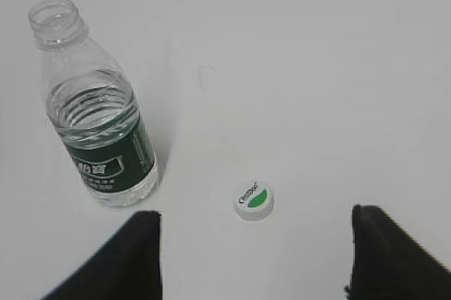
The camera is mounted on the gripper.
<question>What's the along-axis gap between the gripper tips and the white cap?
[a] 12 cm
[b] 106 cm
[c] 52 cm
[d] 25 cm</question>
<answer>[d] 25 cm</answer>
<question>Does the hand's line of travel pass the bottle at a distance of 5 cm or less?
[a] No
[b] Yes</question>
<answer>[a] No</answer>
<question>What is the depth gap between the gripper fingertips and the bottle, along the approach direction only?
[a] 23 cm
[b] 52 cm
[c] 34 cm</question>
<answer>[a] 23 cm</answer>
